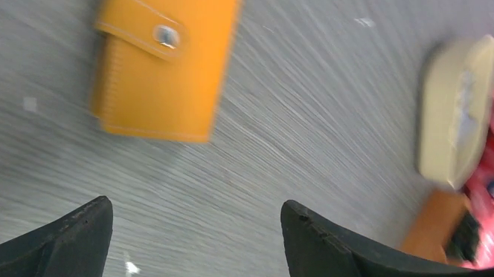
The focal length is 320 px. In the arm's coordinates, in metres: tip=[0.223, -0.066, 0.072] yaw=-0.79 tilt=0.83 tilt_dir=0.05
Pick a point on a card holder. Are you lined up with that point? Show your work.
Card holder: pixel (167, 24)
Where the gripper would land if it went straight down: (136, 173)
Offset right in the picture ≈ 0.008 m
Offset up in the picture ≈ 0.082 m
Picture right, in the arm's axes = (cos(yaw), sin(yaw)) = (cos(-0.79), sin(-0.79)) = (0.704, -0.710)
Picture up, in the arm's axes = (-sin(yaw), cos(yaw)) = (0.710, 0.704)
Move = offset right · picture right + offset up · picture up = 0.008 · (0.704, -0.710) + 0.082 · (0.710, 0.704) = (0.064, 0.052) m
Goal = tip + move = (0.223, -0.066) + (0.064, 0.052) = (0.287, -0.014) m
Length of the move = √(0.064² + 0.052²) = 0.082 m
Lined up (within 0.02 m)? 0.082 ≥ 0.02, so no
